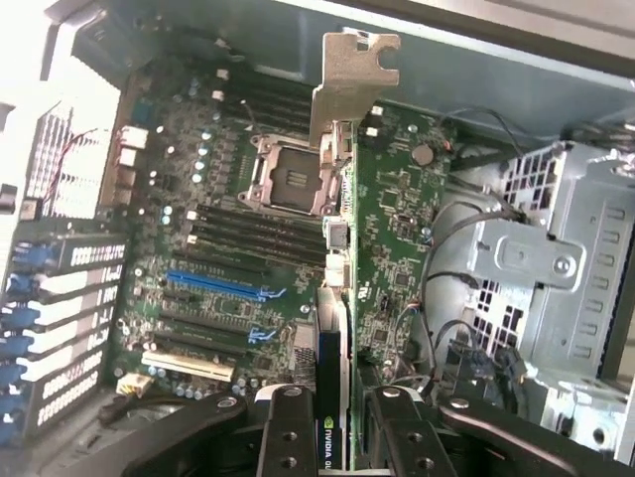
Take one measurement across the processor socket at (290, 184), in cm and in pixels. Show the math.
True size ≈ 7.2 cm
Endpoints: (283, 214), (301, 141)
Size in the image = √((301 - 283)² + (214 - 141)²) = 75 px
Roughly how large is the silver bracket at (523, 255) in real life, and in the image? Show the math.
True size ≈ 9.2 cm
Endpoints: (473, 245), (582, 267)
Size in the image = √((582 - 473)² + (267 - 245)²) = 111 px
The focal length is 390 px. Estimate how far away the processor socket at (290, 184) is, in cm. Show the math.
Depth = focal length × true size / size in the image = 390 × 7.2 / 75 = 37.4 cm
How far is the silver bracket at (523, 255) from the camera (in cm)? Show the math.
Depth = focal length × true size / size in the image = 390 × 9.2 / 111 = 32.3 cm
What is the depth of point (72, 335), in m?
0.308
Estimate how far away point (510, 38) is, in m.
0.232
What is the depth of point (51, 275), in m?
0.267
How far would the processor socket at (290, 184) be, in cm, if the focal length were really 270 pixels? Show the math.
Depth = focal length × true size / size in the image = 270 × 7.2 / 75 = 25.9 cm
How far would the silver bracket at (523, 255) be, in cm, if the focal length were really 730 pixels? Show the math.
Depth = focal length × true size / size in the image = 730 × 9.2 / 111 = 60.5 cm
